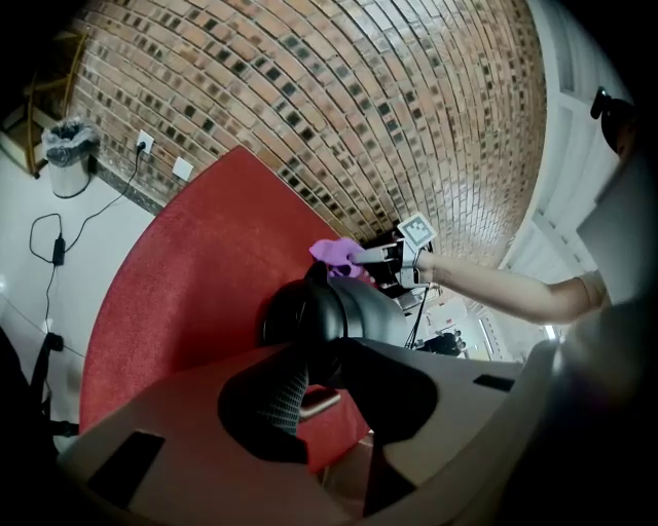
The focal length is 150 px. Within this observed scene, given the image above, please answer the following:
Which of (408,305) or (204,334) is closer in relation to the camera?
(204,334)

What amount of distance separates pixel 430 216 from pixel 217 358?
1.185 metres

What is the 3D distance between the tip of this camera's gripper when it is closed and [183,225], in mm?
193

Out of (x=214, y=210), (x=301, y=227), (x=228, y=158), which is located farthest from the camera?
(x=301, y=227)

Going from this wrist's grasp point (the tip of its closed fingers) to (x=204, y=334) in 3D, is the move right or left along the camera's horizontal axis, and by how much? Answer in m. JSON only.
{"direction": "left", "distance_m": 0.119}

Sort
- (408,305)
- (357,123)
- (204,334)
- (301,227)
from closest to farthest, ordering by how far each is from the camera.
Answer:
1. (204,334)
2. (301,227)
3. (357,123)
4. (408,305)

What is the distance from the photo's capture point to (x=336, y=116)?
46.5 cm

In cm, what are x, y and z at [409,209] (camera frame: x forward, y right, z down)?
(84.0, 51.8, -28.7)

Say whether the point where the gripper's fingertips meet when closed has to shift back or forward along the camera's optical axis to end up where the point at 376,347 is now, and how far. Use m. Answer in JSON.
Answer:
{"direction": "back", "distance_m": 0.035}

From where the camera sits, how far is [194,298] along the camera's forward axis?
4.82 inches

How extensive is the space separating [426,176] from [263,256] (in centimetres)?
88.1

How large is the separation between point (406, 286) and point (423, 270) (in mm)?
49

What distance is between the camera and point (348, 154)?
587 millimetres

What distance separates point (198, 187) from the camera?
0.579 feet

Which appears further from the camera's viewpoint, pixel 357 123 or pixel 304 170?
pixel 304 170

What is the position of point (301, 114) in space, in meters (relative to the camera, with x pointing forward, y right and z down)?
(0.448, -0.080, -0.524)

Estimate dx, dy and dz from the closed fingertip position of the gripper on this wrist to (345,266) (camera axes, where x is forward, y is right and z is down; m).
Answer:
(0.224, 0.041, -0.032)

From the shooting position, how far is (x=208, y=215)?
0.175m

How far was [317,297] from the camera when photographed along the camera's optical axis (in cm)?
11.0

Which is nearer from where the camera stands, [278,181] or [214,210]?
[214,210]

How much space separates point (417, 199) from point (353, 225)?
416 millimetres

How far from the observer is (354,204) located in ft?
2.605

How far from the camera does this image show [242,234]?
0.213 meters

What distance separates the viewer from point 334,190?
2.354 feet

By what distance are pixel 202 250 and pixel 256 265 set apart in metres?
0.077

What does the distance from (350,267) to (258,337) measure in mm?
228

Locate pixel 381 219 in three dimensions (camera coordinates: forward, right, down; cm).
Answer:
(88.8, 35.3, -22.7)
